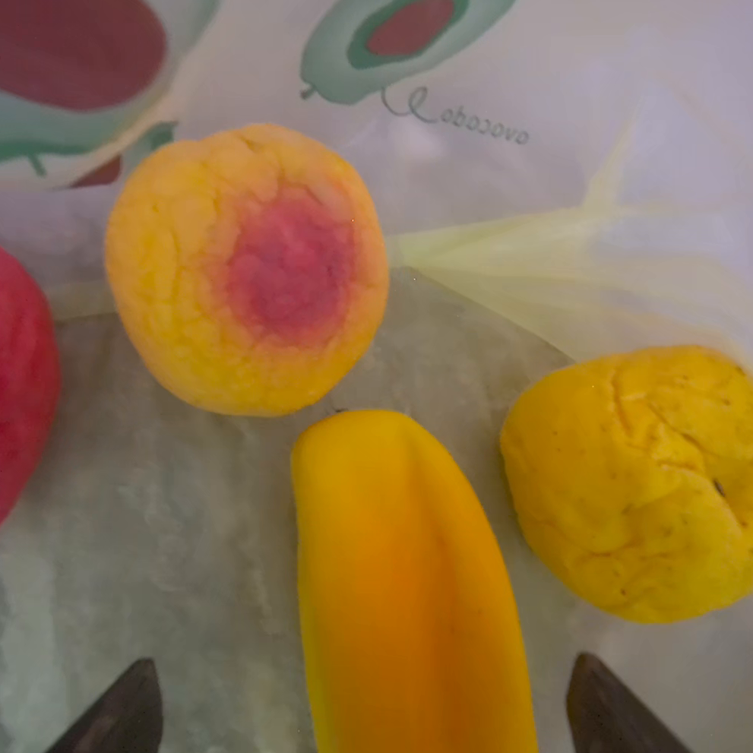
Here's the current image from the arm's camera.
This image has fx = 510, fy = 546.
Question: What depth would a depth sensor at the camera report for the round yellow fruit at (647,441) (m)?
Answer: 0.118 m

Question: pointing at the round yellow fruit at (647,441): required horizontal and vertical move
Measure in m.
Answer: 0.068 m right; 0.025 m up

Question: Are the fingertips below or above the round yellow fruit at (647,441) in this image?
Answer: below

